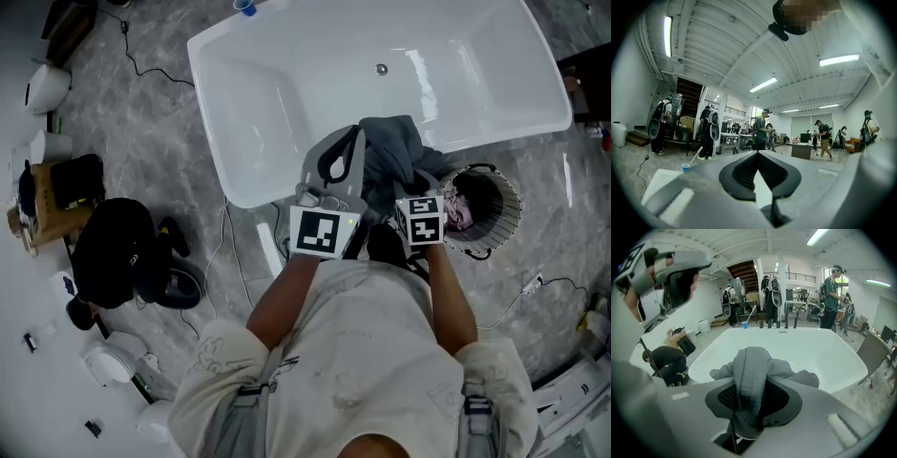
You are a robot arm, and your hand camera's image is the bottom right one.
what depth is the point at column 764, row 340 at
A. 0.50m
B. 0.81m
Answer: B
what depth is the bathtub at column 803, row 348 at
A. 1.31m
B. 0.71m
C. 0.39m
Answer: B
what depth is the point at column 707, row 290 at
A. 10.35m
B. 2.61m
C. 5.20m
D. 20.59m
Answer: B
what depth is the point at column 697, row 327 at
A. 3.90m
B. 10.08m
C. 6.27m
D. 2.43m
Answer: D
